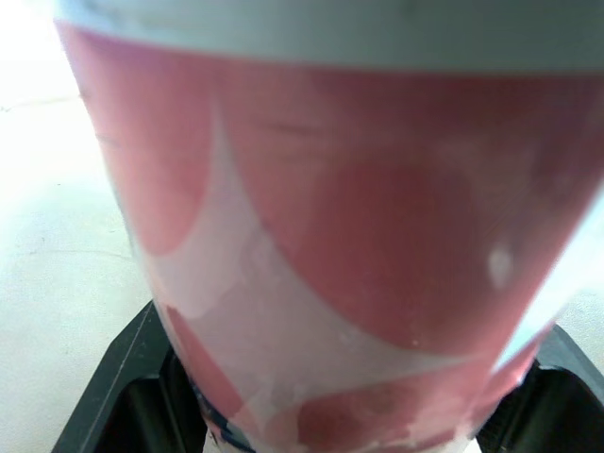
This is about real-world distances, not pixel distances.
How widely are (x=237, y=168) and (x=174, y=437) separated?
1.99 inches

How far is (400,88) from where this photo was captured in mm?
48

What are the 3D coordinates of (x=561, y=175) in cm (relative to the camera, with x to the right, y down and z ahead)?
(4.3, -0.9, 6.1)

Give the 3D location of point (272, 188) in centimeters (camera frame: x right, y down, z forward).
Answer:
(-0.4, -0.5, 5.0)

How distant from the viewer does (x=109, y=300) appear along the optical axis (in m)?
0.11

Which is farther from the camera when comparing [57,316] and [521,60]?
[57,316]

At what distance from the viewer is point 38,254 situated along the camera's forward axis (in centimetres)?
12.5

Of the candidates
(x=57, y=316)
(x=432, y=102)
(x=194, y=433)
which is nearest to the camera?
(x=432, y=102)

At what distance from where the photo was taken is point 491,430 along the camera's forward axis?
0.07 meters

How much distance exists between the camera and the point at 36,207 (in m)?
0.14

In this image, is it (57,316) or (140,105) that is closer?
(140,105)

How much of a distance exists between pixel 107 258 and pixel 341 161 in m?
0.11

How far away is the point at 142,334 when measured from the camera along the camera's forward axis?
2.68 inches

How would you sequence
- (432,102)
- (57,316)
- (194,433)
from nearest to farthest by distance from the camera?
(432,102) → (194,433) → (57,316)

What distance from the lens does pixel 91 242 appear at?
130 millimetres

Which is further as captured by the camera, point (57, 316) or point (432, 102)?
point (57, 316)

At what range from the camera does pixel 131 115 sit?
6.2cm

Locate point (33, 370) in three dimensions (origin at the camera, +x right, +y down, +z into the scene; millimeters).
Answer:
(-71, 38, 97)

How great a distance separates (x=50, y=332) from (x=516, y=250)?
11.9 cm

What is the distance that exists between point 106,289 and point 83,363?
0.02 metres

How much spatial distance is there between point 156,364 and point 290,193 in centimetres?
3.8

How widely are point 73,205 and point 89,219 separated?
1.2cm

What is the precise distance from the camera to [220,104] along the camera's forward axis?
5.0 centimetres
